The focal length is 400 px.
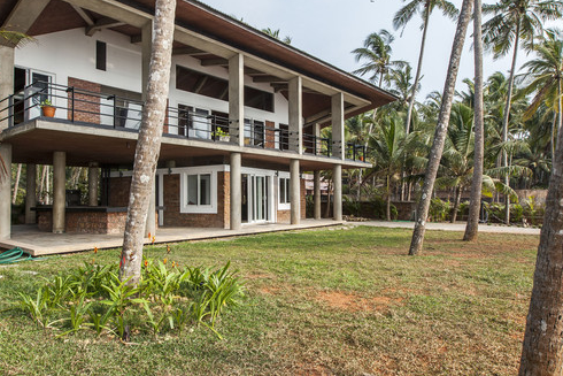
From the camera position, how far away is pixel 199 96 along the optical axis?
16693 mm

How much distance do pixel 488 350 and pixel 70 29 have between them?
14.2 m

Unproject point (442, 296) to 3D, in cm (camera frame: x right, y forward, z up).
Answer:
(223, 590, -150)

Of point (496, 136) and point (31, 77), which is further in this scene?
point (496, 136)

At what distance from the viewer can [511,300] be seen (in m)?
5.70

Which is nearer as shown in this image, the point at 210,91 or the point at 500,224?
the point at 210,91

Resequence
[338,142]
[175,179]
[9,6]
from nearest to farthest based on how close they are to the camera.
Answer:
[9,6], [175,179], [338,142]

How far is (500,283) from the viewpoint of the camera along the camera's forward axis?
6857 mm

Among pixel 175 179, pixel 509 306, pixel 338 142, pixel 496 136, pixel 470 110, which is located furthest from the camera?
pixel 496 136

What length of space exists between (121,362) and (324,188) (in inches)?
1247

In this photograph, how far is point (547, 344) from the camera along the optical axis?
2.70 metres

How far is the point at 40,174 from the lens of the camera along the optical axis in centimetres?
3110

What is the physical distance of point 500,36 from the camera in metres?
22.7

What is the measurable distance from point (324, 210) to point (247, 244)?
1576 cm

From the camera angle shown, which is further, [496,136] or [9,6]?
[496,136]

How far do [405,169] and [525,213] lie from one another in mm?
6101

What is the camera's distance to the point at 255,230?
14647mm

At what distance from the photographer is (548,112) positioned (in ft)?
115

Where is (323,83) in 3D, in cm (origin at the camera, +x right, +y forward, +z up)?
(182, 1834, 473)

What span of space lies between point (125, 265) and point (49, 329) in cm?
106

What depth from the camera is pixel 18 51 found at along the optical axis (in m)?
11.5

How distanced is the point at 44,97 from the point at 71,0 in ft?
12.5

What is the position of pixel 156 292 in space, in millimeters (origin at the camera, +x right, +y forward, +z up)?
(-1515, 4780, -1255)
